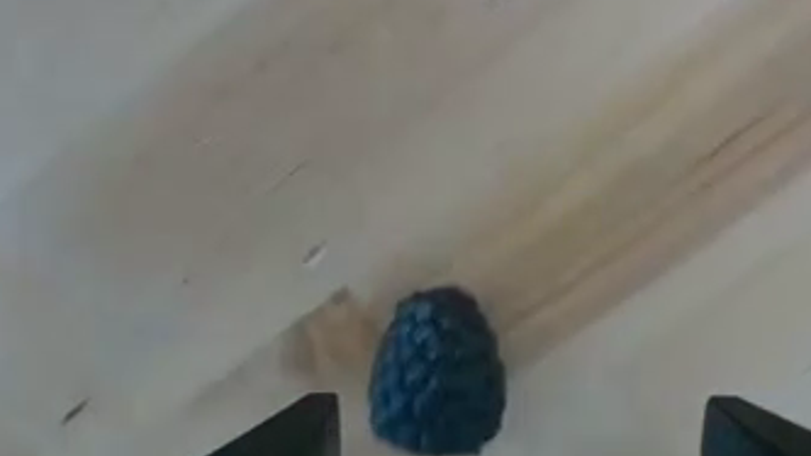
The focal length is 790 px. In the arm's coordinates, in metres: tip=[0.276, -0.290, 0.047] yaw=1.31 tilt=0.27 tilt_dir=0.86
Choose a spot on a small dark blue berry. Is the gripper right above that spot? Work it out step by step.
Small dark blue berry: pixel (437, 371)
Spot straight below the gripper: (490, 365)
Offset right in the picture ≈ -0.010 m
Offset up in the picture ≈ 0.002 m
Picture right, in the arm's axes = (cos(yaw), sin(yaw)) = (cos(1.31), sin(1.31)) = (0.258, 0.966)
Picture up, in the arm's axes = (-sin(yaw), cos(yaw)) = (-0.966, 0.258)
Move = offset right × picture right + offset up × picture up = -0.010 × (0.258, 0.966) + 0.002 × (-0.966, 0.258) = (-0.005, -0.009) m
New position = tip + move = (0.276, -0.290) + (-0.005, -0.009) = (0.271, -0.299) m
Distance to move = √((-0.005)² + (-0.009)²) = 0.010 m
Lined up (within 0.02 m)? 0.010 < 0.02, so yes
